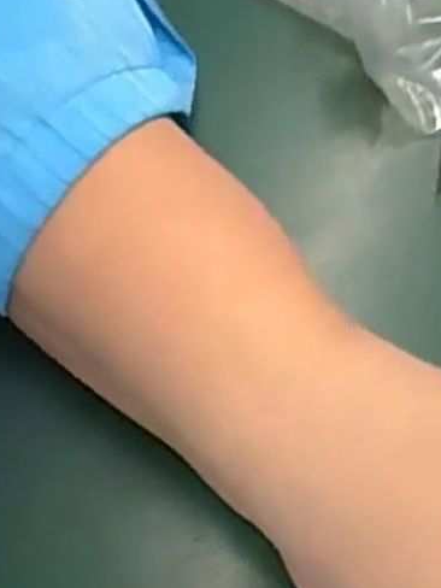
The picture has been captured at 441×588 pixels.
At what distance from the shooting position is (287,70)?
0.880 feet

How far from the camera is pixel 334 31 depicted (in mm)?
263

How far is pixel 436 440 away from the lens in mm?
131

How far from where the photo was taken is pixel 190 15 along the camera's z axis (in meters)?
0.271

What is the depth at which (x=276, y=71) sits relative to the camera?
0.269 metres

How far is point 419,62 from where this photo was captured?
0.256 metres

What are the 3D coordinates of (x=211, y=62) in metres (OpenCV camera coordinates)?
(-0.002, -0.063, 0.274)

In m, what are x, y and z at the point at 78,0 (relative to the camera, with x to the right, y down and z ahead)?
(-0.027, -0.057, 0.195)

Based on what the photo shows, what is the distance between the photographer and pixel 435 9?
0.865 feet

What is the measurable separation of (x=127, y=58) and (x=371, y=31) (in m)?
0.078

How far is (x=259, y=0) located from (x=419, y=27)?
4.3 centimetres

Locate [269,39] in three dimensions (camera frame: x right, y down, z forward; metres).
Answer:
(0.013, -0.068, 0.268)

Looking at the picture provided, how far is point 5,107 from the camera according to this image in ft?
0.569

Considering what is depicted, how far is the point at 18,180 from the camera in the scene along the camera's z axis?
6.83 inches
